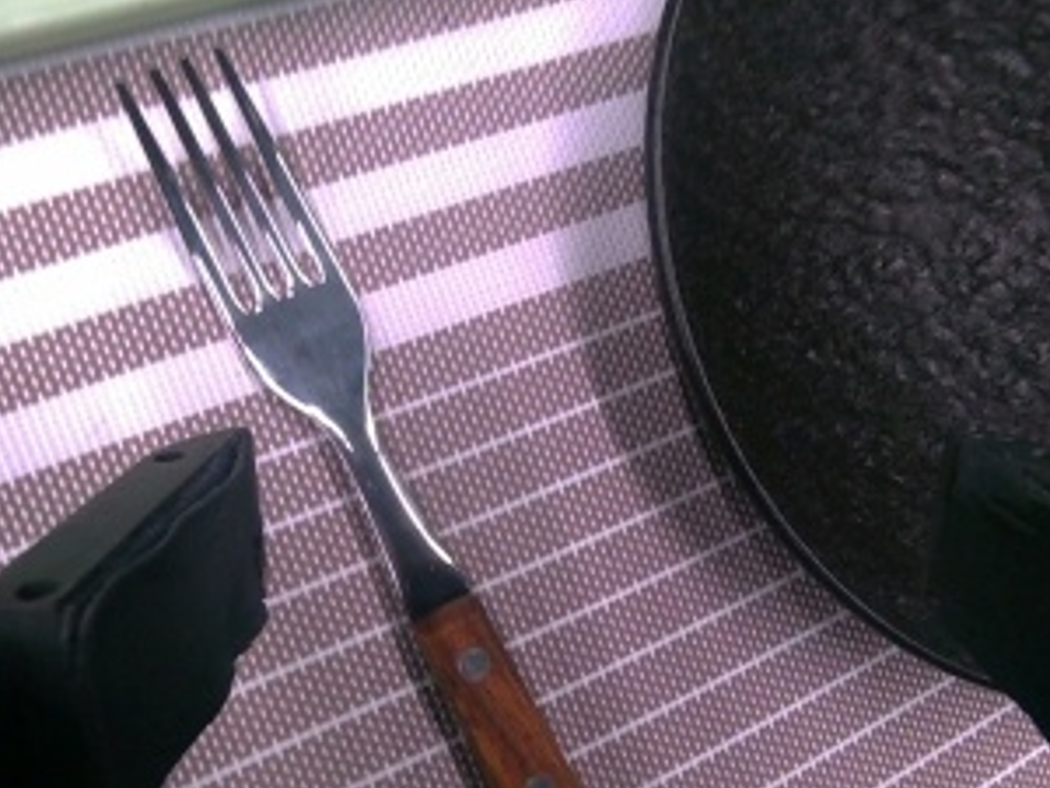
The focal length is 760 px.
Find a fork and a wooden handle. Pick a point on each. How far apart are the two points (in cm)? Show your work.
Fork: at (295, 320), depth ≈ 14.4 cm
Wooden handle: at (533, 779), depth ≈ 14.4 cm
Offset across the image ≈ 9.8 cm
Depth offset = 14.4 - 14.4 = 0.0 cm
Distance = √(offset across the image² + depth offset²) = √(9.8² + 0.0²) = 9.8 cm
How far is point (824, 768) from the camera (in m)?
0.165
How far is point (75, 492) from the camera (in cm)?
13.6
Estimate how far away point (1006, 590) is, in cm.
7.8
